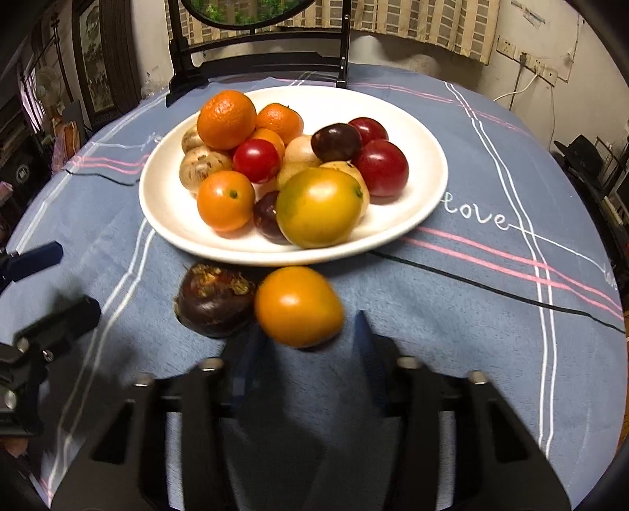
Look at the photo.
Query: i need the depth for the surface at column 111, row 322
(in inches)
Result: It's roughly 4.7in from the lens.
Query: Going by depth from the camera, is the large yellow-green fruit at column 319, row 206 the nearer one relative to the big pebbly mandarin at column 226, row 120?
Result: yes
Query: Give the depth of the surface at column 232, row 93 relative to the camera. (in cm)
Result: I'd estimate 13.8cm.
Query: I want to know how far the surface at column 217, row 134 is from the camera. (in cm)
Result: The depth is 14.3cm.
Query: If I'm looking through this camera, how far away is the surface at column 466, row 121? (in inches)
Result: Somewhere near 10.2in.
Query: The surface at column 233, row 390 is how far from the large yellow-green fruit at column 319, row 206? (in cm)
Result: About 7.6cm apart.
